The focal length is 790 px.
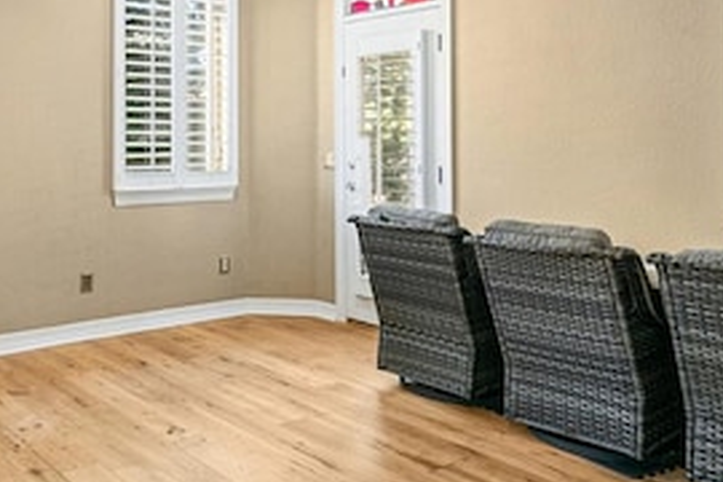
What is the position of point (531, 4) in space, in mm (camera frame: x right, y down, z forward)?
(945, -1368, 4585)

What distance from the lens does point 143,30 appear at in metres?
5.20

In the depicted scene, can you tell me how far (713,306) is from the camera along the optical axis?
9.98 feet

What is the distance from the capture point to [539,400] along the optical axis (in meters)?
3.78

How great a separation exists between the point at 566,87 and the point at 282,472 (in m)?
2.59

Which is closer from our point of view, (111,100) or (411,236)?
(411,236)

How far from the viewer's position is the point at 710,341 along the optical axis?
311 centimetres

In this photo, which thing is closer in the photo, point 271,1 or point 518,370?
point 518,370

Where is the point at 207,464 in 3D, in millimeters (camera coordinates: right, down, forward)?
(-653, 907, 3314)

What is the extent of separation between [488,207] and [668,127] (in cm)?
115

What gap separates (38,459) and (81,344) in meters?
1.82

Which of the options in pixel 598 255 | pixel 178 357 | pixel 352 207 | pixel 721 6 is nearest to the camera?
pixel 598 255

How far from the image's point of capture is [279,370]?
4.64m

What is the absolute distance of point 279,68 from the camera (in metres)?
5.88

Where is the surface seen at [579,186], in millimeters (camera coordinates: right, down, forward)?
(1140, -322, 4515)

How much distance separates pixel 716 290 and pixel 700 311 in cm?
12

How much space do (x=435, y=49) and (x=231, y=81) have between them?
62.5 inches

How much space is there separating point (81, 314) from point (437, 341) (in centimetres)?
241

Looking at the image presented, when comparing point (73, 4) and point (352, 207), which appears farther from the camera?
point (352, 207)

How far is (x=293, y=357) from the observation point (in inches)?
194

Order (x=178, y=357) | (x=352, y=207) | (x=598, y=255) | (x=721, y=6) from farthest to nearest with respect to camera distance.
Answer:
(x=352, y=207) → (x=178, y=357) → (x=721, y=6) → (x=598, y=255)

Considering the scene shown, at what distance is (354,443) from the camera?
3.64 meters

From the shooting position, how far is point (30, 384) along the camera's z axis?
13.7 ft
